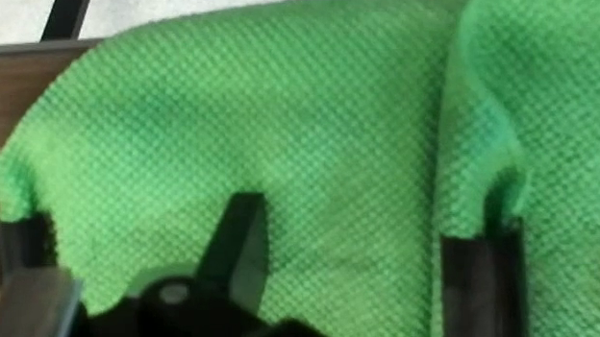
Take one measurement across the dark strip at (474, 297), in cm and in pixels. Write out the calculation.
Real span ≈ 1.7 cm
Edges: (441, 299), (523, 295)
Span in the image = √((523 - 441)² + (299 - 295)²) = 82 px
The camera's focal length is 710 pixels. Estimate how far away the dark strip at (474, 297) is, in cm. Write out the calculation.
Distance from the camera = focal length × real span / span in the image = 710 × 1.7 / 82 = 14.7 cm
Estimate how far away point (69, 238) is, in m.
0.16
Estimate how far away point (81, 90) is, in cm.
15.0
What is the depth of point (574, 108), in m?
0.14
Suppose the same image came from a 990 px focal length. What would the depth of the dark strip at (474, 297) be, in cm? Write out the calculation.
Distance from the camera = focal length × real span / span in the image = 990 × 1.7 / 82 = 20.5 cm
